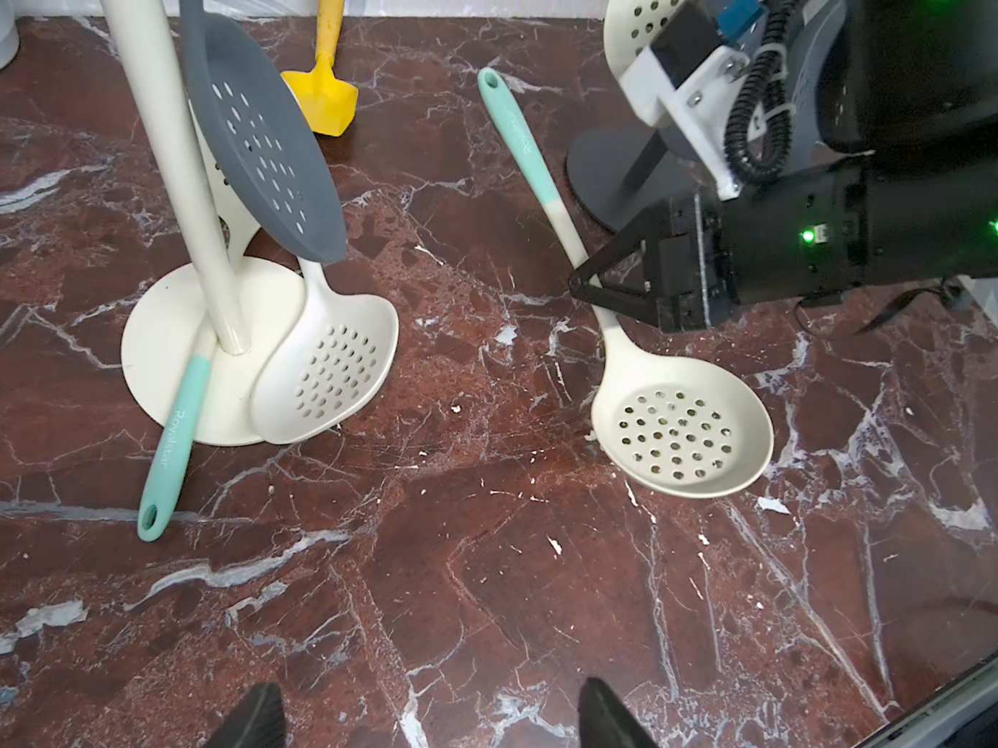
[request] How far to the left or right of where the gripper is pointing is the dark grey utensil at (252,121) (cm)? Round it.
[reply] Estimate: 8 centimetres left.
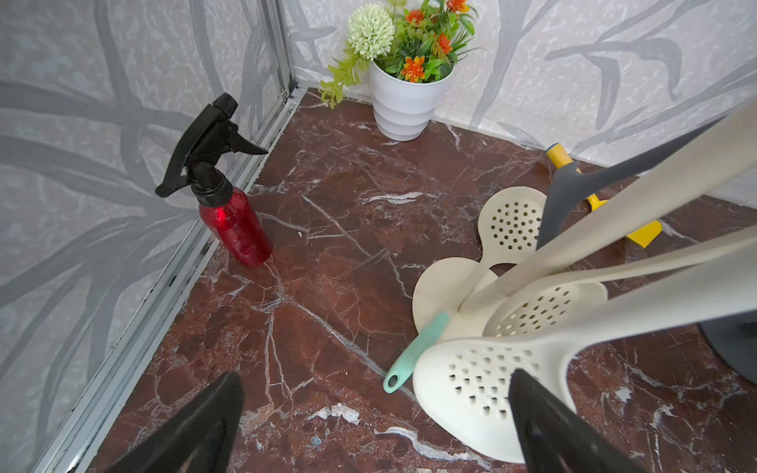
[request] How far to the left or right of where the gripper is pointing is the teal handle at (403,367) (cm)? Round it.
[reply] Estimate: 3 centimetres right.
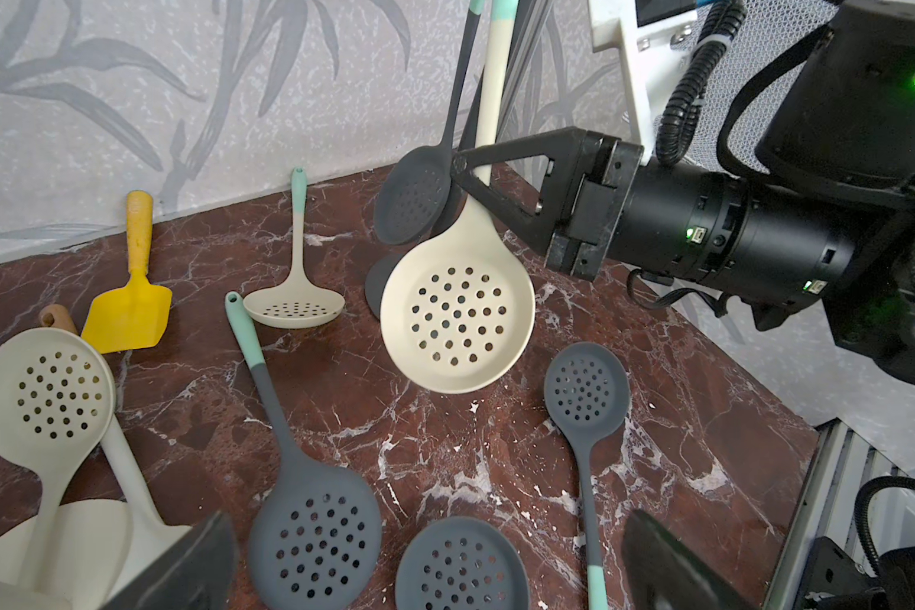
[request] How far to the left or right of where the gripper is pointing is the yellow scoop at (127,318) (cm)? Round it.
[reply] Estimate: 30 centimetres left.
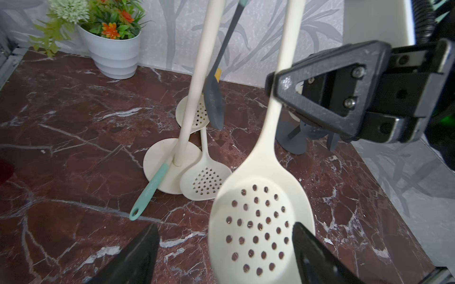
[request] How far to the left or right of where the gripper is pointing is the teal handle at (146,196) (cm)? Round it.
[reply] Estimate: 15 centimetres left.
